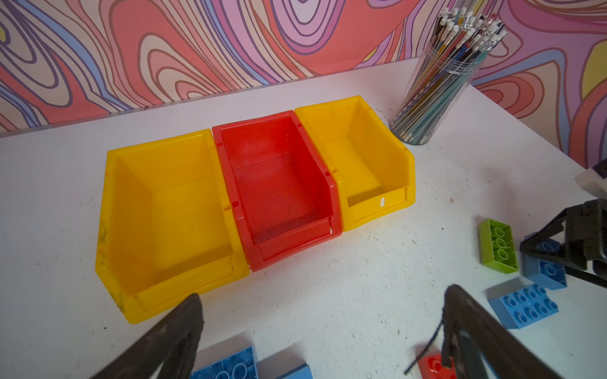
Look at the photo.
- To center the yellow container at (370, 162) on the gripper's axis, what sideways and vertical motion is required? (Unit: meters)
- 0.114 meters right; 0.042 meters down.
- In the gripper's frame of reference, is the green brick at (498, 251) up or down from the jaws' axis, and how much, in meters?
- 0.116 meters down.
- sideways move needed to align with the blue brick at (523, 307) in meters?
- 0.266 meters right.
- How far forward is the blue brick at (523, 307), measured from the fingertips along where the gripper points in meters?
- 0.103 meters.
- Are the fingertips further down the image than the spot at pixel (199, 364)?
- No.
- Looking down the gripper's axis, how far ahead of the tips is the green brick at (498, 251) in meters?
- 0.155 meters.
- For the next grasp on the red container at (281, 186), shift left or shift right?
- Left.
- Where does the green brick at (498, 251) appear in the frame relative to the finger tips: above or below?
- Above.
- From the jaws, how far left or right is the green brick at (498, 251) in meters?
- 0.264 meters right.
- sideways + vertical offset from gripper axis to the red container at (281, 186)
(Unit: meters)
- 0.034 meters left; 0.064 meters down.
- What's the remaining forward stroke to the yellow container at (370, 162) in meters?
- 0.279 meters.
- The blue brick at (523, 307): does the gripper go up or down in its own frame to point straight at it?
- Down.
